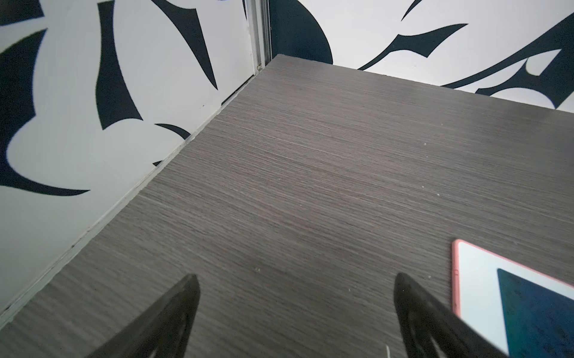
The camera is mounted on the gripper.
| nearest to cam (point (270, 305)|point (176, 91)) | Point (270, 305). |
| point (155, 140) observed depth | 0.271 m. |
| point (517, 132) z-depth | 0.279 m. |
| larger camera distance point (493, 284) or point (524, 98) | Point (524, 98). |
